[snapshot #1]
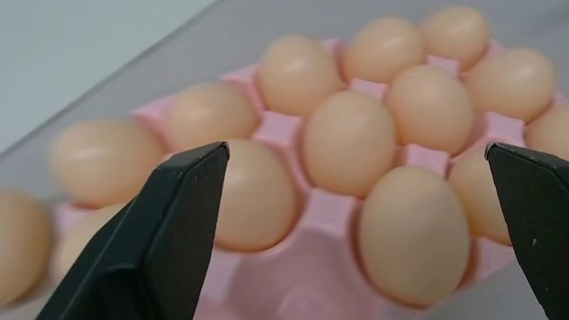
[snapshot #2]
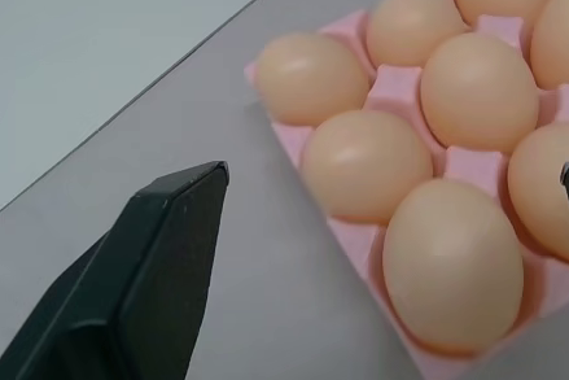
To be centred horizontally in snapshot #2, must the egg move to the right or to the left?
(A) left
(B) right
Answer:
(A)
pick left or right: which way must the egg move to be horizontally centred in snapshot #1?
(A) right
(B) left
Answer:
(B)
